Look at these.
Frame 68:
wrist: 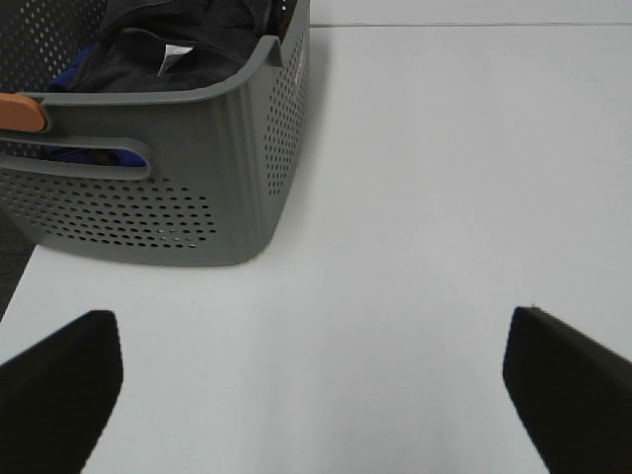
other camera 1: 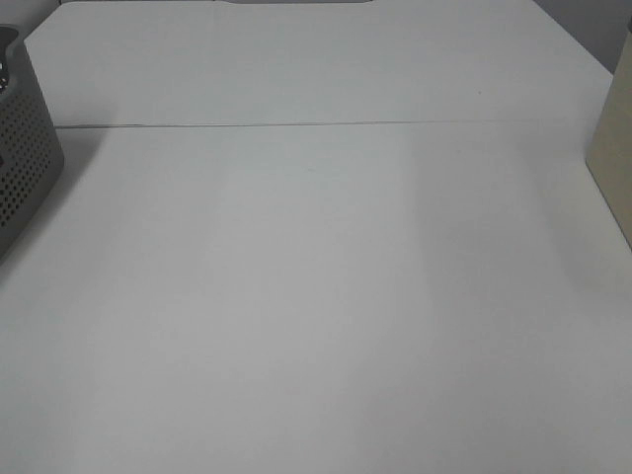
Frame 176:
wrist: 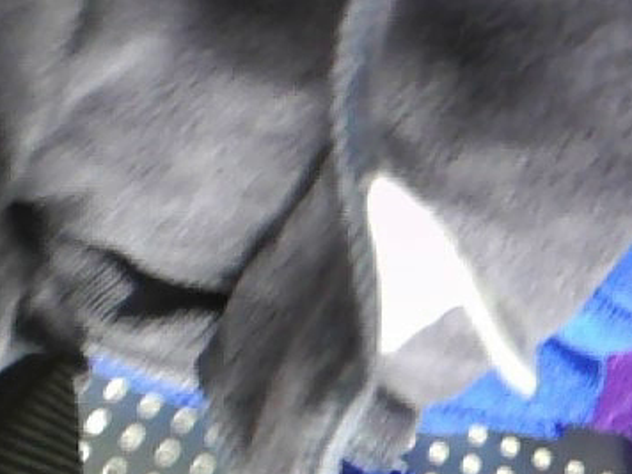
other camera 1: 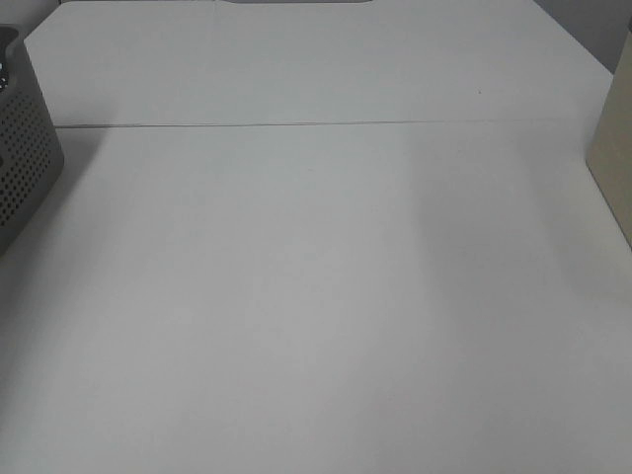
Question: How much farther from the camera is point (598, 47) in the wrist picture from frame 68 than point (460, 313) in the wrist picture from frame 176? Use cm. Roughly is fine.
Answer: 49 centimetres

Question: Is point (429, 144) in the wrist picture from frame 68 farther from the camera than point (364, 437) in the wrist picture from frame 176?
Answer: yes

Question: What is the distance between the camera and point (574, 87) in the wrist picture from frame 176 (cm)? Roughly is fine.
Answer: approx. 12 centimetres

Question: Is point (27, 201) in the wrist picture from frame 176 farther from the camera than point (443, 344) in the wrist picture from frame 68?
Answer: no

